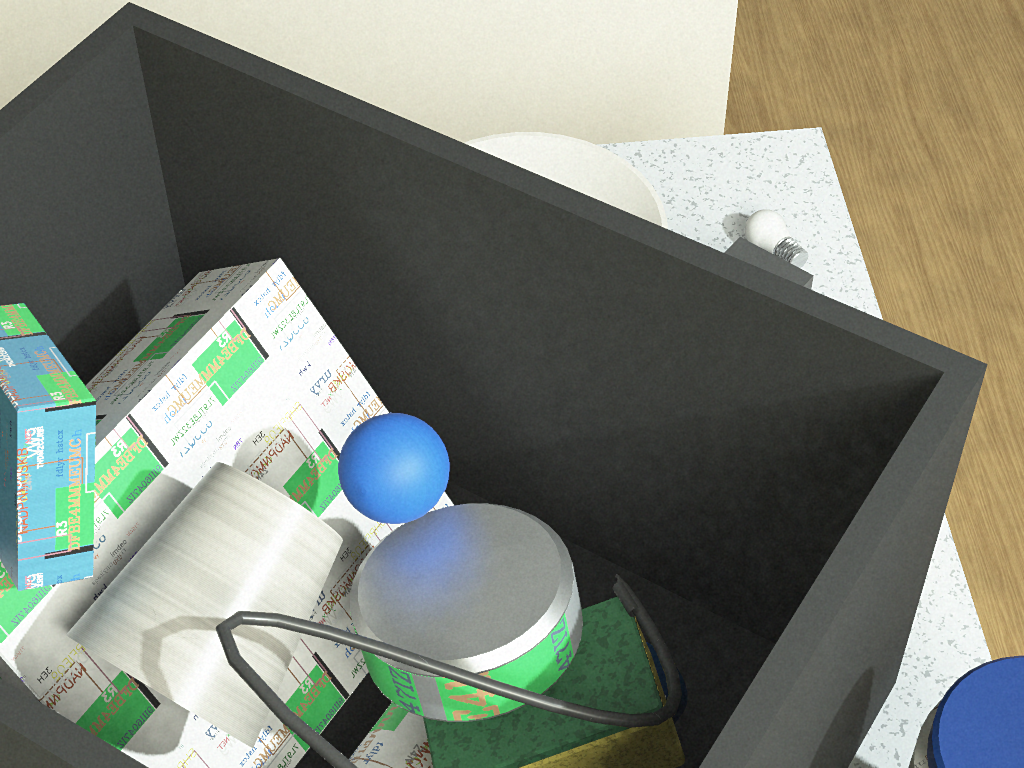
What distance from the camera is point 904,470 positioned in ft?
2.12

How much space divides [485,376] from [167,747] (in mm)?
218

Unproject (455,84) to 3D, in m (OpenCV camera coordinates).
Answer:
(-0.042, -0.221, 1.378)

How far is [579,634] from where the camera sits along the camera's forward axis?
70.3 centimetres

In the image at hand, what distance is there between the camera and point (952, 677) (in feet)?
2.78

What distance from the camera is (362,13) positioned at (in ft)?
4.33

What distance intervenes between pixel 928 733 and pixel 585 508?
232mm

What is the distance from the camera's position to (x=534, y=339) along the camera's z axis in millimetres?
800

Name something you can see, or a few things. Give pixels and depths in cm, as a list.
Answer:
- cup (204, 586): 66.5 cm

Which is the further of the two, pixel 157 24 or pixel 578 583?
pixel 578 583

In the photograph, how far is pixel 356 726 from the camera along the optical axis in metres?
0.83

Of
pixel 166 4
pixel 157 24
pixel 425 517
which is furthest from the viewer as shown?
pixel 166 4

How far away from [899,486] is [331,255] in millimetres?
307

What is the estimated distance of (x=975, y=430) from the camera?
1971 mm

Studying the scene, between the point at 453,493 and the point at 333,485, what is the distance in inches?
4.86

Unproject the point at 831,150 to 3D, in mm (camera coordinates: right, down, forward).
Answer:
(385, -281, 2252)

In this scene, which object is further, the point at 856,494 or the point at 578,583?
the point at 578,583

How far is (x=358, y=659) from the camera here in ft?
2.64
